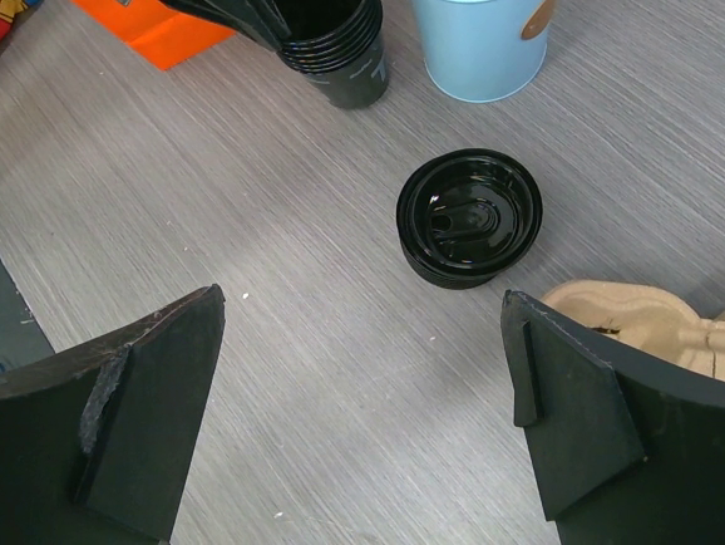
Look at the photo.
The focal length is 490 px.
In the photo, the brown pulp cup carrier at (667, 319) is found to the right of the gripper.
The approach depth from the fingertips to the brown pulp cup carrier at (667, 319) is about 83 mm.
